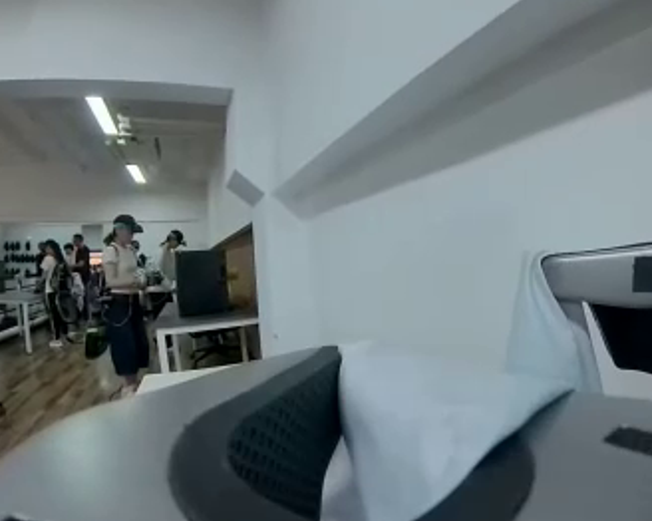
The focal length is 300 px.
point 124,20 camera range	1.21 meters
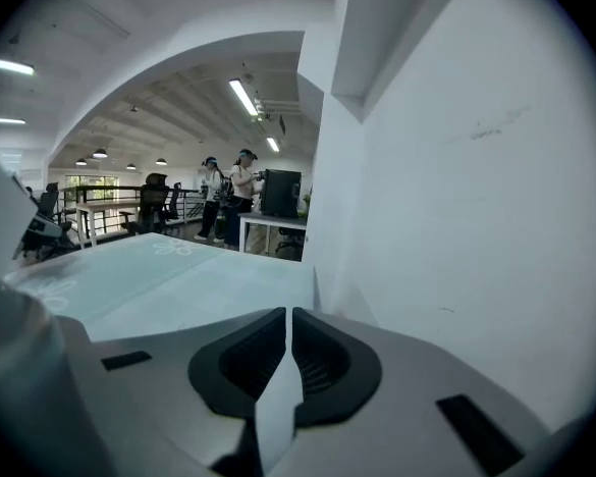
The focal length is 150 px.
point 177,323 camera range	0.15 meters
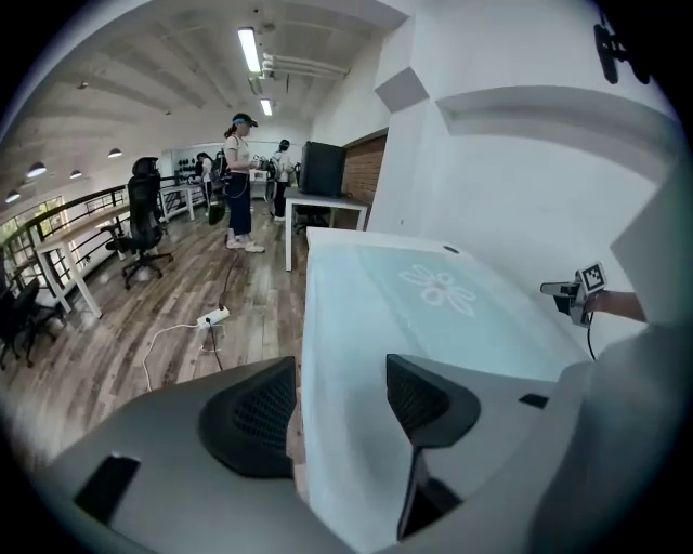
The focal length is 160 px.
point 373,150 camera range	1.48 meters
